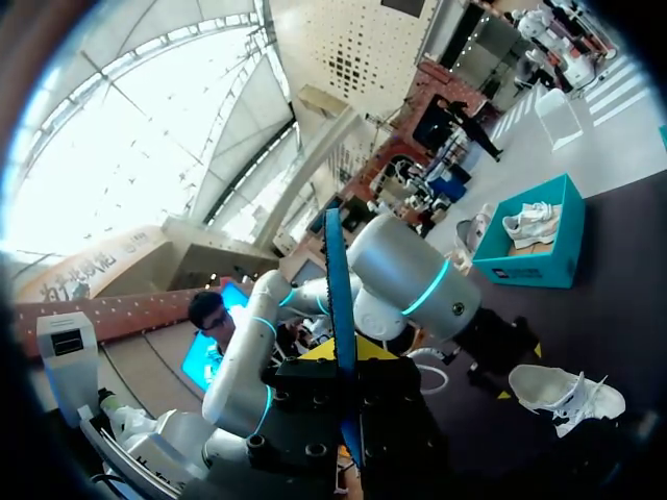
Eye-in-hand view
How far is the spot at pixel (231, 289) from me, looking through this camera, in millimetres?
1397 mm
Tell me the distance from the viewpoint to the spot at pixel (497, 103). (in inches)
157.5 in
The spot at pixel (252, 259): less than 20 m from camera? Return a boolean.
True
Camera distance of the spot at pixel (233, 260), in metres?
6.712 m
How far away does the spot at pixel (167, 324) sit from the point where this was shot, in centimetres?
246.0 cm
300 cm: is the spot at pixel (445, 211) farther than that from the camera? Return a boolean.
True
